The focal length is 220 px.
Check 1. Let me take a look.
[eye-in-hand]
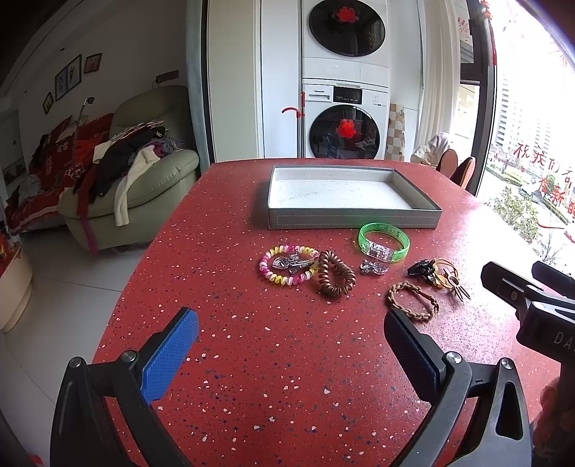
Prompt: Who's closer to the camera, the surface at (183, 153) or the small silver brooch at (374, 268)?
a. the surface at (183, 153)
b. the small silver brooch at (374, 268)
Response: b. the small silver brooch at (374, 268)

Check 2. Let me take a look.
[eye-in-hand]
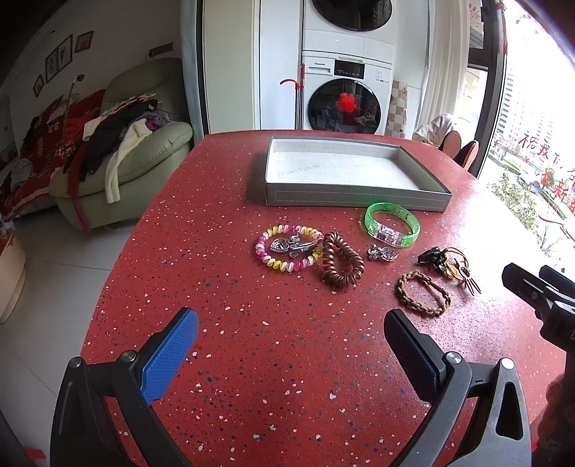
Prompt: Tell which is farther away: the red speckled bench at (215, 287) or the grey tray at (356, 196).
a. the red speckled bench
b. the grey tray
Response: b. the grey tray

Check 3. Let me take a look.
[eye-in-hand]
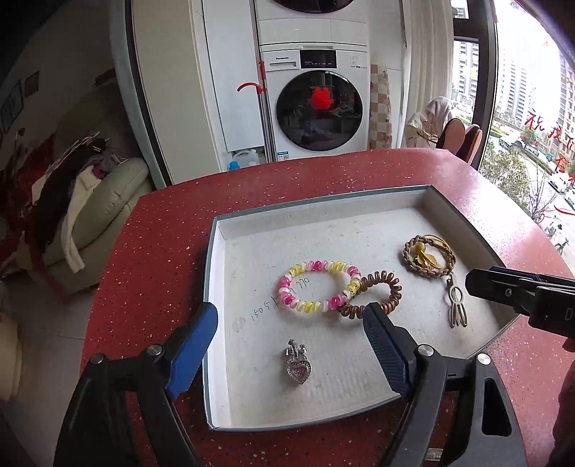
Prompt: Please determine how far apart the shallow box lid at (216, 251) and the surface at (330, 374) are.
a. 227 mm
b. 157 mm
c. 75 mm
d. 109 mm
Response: b. 157 mm

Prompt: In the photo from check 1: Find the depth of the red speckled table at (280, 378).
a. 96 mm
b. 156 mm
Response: b. 156 mm

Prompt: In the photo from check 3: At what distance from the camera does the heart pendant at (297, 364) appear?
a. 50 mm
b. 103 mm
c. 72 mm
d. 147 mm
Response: d. 147 mm

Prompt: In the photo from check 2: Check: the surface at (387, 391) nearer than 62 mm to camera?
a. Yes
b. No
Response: b. No

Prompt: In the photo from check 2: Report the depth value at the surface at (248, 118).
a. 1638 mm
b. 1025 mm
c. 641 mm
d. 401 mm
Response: b. 1025 mm

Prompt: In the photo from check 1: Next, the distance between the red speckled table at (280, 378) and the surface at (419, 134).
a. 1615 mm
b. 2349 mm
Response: a. 1615 mm

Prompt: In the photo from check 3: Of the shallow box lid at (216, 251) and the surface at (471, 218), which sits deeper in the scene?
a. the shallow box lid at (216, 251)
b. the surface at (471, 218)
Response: b. the surface at (471, 218)

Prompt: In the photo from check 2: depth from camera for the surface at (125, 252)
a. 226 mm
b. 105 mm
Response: a. 226 mm

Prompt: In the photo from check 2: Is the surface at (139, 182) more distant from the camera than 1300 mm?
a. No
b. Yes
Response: a. No

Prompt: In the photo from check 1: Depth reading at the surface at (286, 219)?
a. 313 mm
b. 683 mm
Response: a. 313 mm

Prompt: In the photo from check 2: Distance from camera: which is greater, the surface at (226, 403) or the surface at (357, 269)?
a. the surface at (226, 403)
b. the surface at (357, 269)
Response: b. the surface at (357, 269)

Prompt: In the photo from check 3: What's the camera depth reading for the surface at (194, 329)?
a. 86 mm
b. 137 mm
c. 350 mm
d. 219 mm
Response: a. 86 mm

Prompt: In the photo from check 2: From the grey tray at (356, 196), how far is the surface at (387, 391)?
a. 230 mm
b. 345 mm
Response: a. 230 mm

